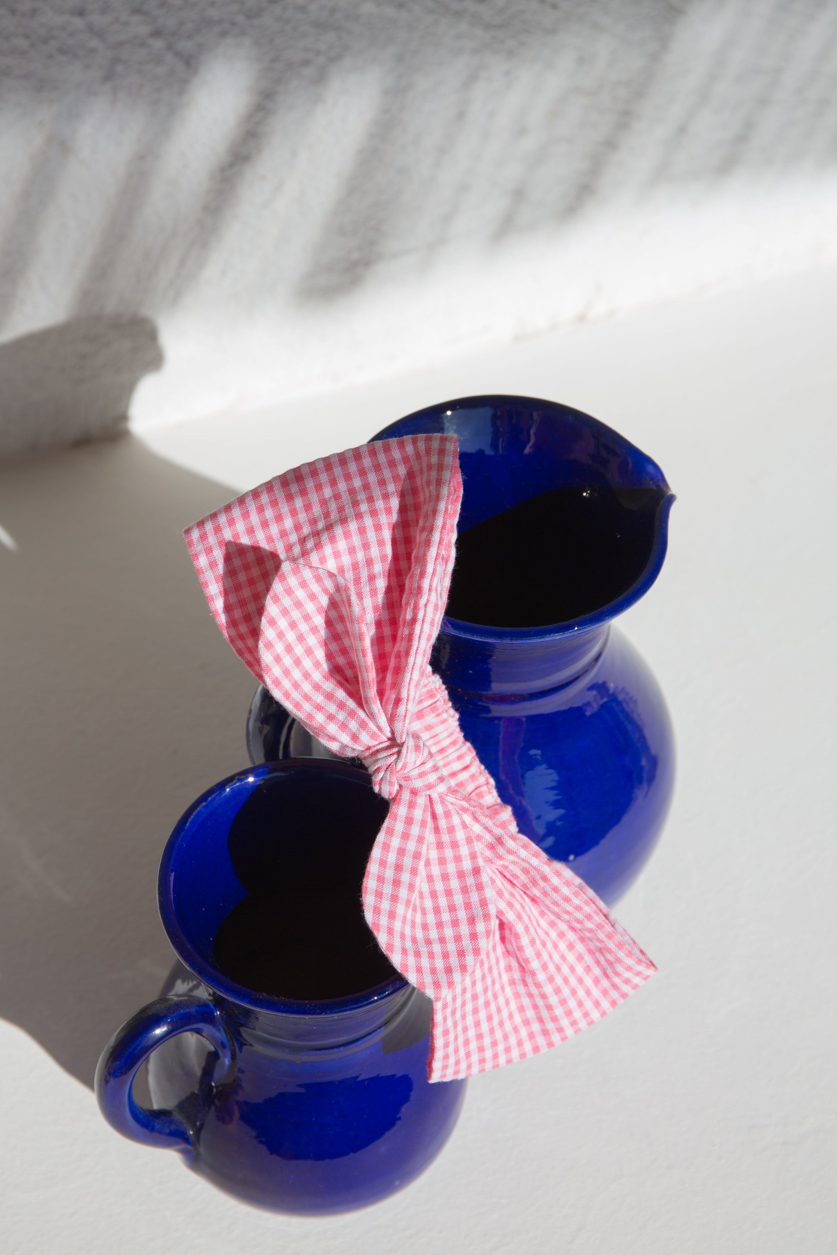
Question: Can you estimate how far the pitcher rim at (601, 612) is from the surface at (568, 947)?
Options: 9 in | 17 in | 5 in | 2 in
Answer: 5 in

Question: Is it the fabric knot or the surface at (158, 799) that's closer to the camera?
Options: the surface at (158, 799) | the fabric knot
Answer: the fabric knot

Question: Give me the range from the camera to the pitcher neck at (316, 1020).
Options: 22 in | 47 in
Answer: 22 in

Question: Guess how far the pitcher rim at (601, 612) is from the lens.
Options: 11 in | 23 in
Answer: 23 in

Question: Tell me the distance between the camera and the surface at (568, 947).
Options: 12 in | 24 in | 6 in | 3 in
Answer: 24 in

Question: What distance is the surface at (440, 971) from the camera at?
Options: 12 in | 22 in
Answer: 22 in

Question: Find the depth of the surface at (422, 793).
Options: 23 in | 48 in | 101 in
Answer: 23 in

